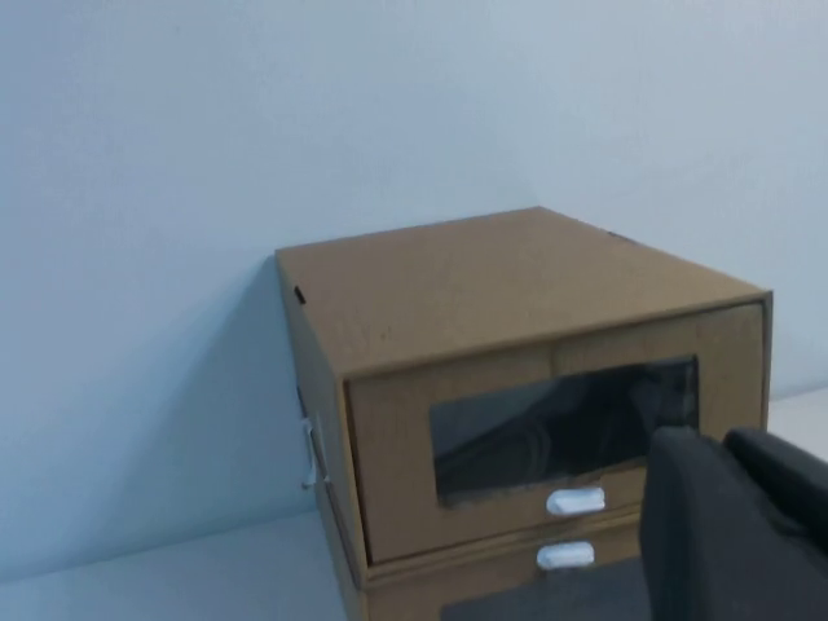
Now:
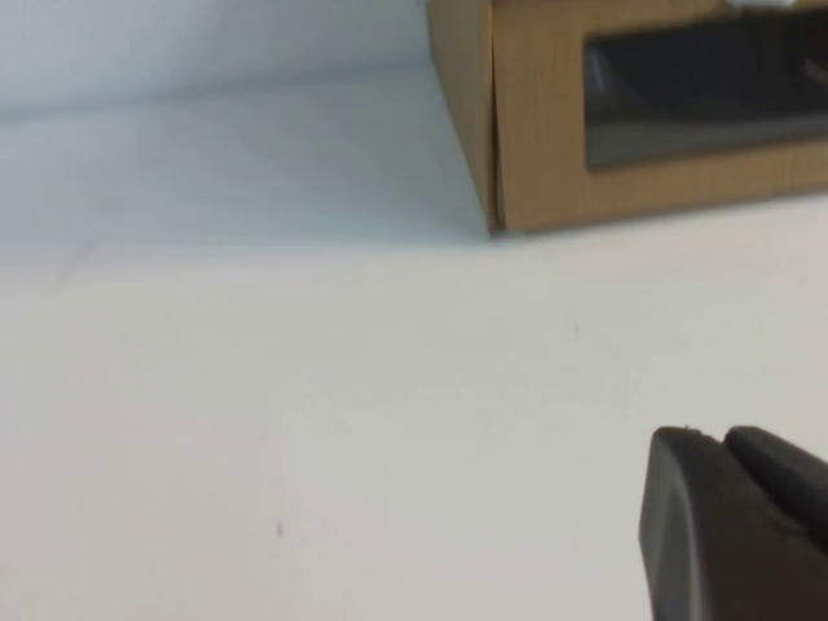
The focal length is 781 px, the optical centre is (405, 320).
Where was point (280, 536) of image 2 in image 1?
out of view
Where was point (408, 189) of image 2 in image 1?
out of view
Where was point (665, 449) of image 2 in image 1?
on the gripper
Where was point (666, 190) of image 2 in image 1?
out of view
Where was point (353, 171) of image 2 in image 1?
out of view
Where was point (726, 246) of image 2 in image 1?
out of view
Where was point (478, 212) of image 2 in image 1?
out of view
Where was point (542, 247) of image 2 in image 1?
out of view
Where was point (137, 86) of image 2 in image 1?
[40, 576]
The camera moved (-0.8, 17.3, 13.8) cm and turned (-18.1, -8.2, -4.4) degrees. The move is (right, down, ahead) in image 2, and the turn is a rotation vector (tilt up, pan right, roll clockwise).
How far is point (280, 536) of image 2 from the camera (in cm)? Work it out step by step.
Match in image 1: out of view, so can't triangulate
Depth ≈ 28.1 cm
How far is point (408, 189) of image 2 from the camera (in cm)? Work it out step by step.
Match in image 1: out of view, so can't triangulate
Depth ≈ 50.0 cm
